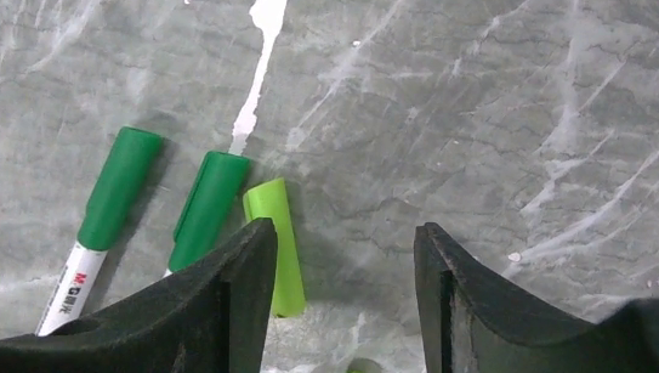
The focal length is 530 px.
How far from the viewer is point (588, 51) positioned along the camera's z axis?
144 millimetres

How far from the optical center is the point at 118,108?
173 millimetres

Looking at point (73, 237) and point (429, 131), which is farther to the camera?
point (73, 237)

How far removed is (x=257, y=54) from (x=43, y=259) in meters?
0.102

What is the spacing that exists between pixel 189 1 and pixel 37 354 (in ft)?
0.451

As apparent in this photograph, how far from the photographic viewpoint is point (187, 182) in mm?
172

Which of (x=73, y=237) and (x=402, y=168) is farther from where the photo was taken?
(x=73, y=237)

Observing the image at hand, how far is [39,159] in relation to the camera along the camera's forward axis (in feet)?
0.592

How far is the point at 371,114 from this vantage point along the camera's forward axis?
15.8 centimetres

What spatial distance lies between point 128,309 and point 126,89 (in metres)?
0.102

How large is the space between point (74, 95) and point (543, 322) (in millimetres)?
159

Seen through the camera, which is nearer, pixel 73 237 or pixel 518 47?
pixel 518 47

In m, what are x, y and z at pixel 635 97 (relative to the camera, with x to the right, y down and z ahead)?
(0.088, -0.025, 0.144)

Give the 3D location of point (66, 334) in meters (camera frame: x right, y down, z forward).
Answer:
(-0.036, 0.021, 0.076)

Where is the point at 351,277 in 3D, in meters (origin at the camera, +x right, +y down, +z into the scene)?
(0.007, 0.029, 0.167)

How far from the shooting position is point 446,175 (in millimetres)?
157

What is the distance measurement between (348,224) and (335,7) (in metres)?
0.066

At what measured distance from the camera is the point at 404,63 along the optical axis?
154 millimetres

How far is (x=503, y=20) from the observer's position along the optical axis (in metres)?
0.147

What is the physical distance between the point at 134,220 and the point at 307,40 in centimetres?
8.2

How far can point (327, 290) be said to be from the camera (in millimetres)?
169
